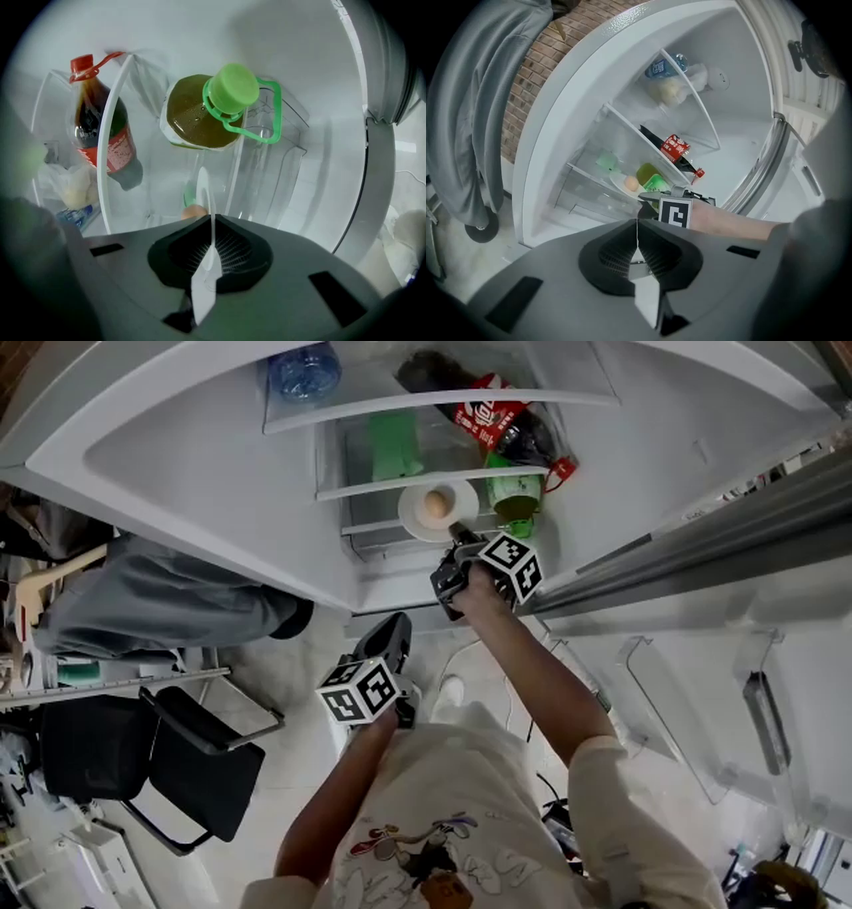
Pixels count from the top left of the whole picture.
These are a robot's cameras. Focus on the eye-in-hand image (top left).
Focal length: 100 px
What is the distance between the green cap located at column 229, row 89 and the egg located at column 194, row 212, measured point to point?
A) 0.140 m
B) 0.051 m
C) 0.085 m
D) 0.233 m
A)
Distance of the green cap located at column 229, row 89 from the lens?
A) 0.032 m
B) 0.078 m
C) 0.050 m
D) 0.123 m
C)
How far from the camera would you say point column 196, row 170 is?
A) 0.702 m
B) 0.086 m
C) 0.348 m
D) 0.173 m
C)
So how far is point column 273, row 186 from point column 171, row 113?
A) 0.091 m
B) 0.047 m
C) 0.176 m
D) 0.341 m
C)
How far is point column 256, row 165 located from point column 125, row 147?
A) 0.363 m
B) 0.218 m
B)
